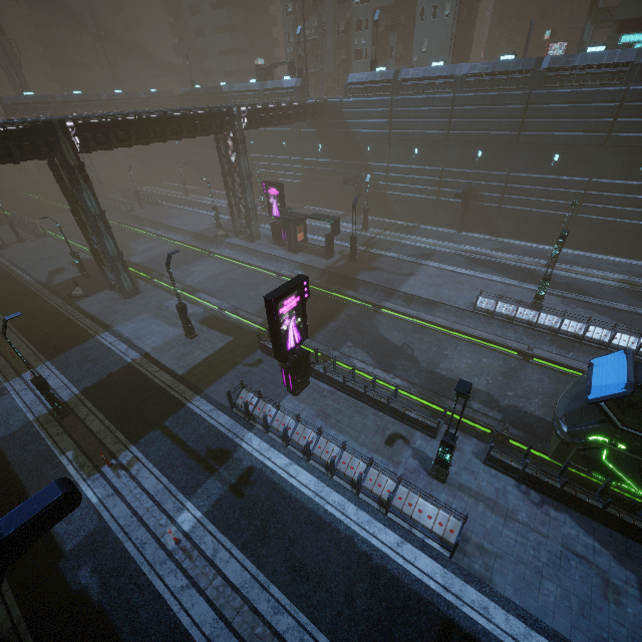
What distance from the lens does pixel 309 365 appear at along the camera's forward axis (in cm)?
1641

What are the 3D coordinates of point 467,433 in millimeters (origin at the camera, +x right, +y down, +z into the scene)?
(6953, 5339, 15188)

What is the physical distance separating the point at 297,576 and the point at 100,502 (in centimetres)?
820

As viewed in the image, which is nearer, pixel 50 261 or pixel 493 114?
pixel 493 114

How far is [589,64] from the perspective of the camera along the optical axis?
2331 cm

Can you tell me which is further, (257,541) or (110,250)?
(110,250)

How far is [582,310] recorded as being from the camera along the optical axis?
21.3m

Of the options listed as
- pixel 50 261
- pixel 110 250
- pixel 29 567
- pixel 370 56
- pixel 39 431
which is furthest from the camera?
pixel 370 56

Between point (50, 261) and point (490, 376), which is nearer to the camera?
point (490, 376)

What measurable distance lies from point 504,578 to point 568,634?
1735 millimetres

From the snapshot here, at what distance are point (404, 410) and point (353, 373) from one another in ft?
10.6

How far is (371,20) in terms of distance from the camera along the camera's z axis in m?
41.3

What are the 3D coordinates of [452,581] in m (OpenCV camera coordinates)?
(4.11, 8.10, 9.99)

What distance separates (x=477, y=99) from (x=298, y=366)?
1121 inches

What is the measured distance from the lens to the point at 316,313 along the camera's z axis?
963 inches

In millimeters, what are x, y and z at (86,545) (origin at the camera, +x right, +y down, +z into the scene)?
(-8232, 7879, 11281)

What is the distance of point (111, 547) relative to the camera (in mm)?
11195

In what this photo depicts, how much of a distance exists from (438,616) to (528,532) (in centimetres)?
424

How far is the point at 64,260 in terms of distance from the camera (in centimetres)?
3244

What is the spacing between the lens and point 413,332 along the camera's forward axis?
72.2 feet

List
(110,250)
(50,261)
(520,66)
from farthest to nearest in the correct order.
(50,261) → (520,66) → (110,250)

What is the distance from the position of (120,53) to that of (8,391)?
235ft

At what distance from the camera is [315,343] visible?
2038 cm
